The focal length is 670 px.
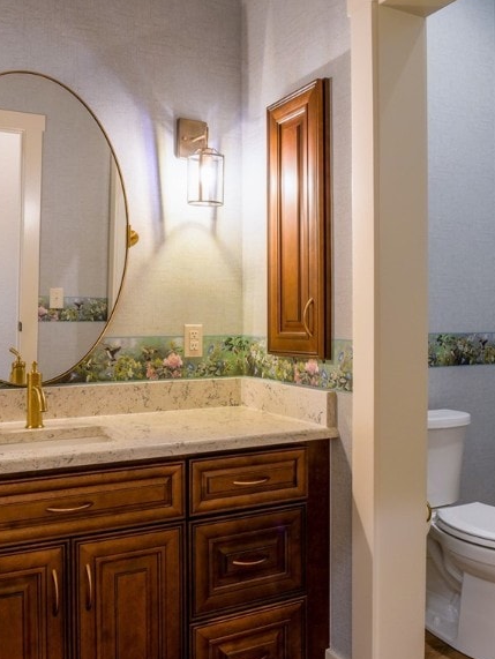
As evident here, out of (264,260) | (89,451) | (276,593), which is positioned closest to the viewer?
(89,451)

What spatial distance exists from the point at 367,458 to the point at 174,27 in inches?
66.4

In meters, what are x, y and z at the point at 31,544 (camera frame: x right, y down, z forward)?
(-0.54, 0.54, 1.67)

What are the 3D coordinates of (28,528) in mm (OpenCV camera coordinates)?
(-546, 494, 1664)

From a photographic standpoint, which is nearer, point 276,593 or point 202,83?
point 276,593

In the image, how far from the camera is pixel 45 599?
5.55 ft

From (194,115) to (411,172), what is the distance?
0.94 meters

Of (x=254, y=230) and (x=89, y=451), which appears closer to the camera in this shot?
(x=89, y=451)

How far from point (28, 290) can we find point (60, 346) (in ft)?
0.70

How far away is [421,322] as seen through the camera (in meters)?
1.96

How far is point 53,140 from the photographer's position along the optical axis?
2.22 m

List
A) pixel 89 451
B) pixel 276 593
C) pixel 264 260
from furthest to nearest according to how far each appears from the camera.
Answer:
pixel 264 260 → pixel 276 593 → pixel 89 451

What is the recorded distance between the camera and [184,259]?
2.47 metres

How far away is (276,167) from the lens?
7.60 ft

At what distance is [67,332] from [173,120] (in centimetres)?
87

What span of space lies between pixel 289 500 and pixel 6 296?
43.4 inches

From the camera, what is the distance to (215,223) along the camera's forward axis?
99.7 inches

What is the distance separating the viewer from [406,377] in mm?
1930

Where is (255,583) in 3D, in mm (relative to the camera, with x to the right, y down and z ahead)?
(24, 754, 1987)

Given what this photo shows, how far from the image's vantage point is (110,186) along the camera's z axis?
7.58ft

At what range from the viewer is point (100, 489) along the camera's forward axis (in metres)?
1.74

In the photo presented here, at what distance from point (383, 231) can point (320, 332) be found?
388 mm

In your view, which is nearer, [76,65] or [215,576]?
[215,576]
